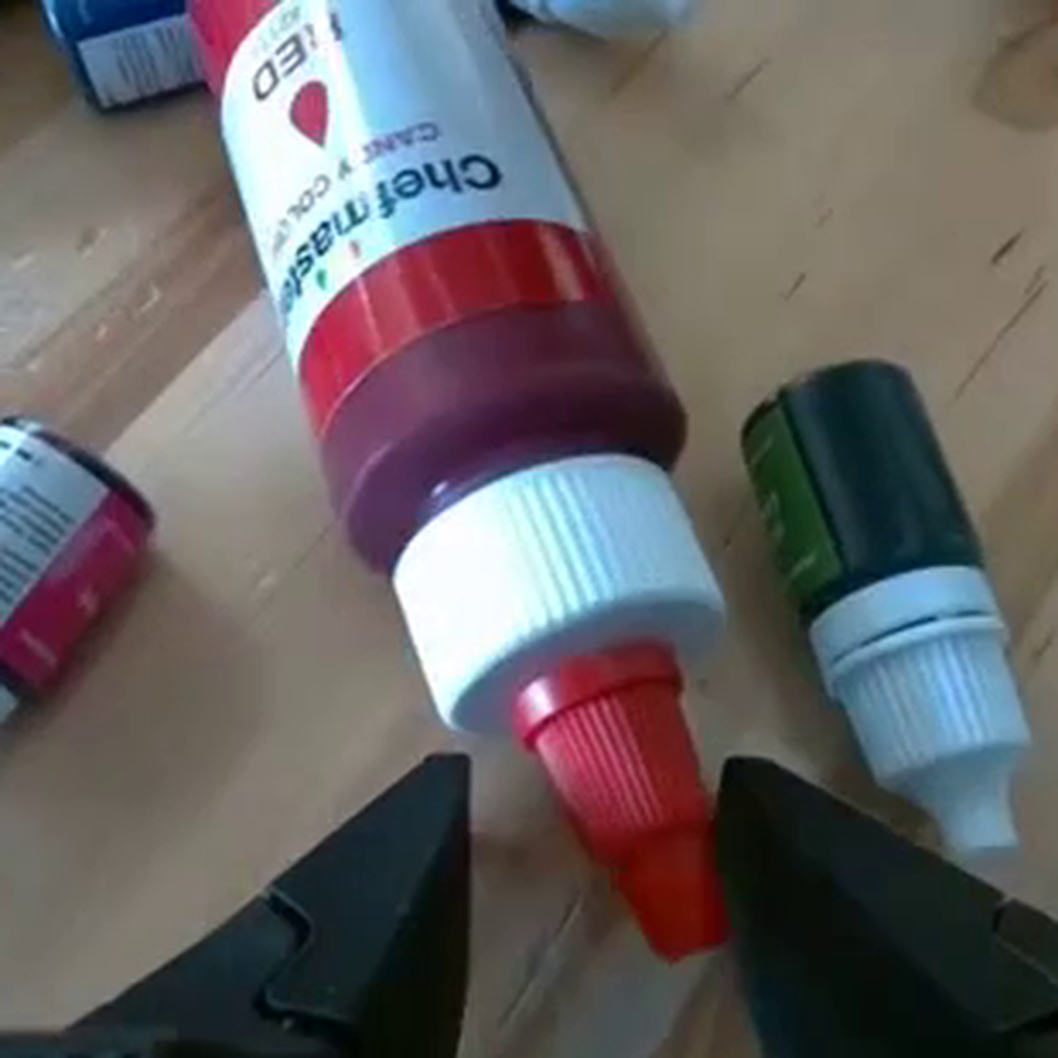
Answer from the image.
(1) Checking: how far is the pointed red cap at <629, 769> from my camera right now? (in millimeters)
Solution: ~93 millimeters
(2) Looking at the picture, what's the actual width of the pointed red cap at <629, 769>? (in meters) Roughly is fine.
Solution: ~0.01 meters
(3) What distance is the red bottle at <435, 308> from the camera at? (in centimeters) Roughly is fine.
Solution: ~10 centimeters
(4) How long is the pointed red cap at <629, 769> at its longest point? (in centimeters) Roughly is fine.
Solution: ~3 centimeters
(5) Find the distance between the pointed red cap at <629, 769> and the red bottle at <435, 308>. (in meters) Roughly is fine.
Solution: ~0.04 meters
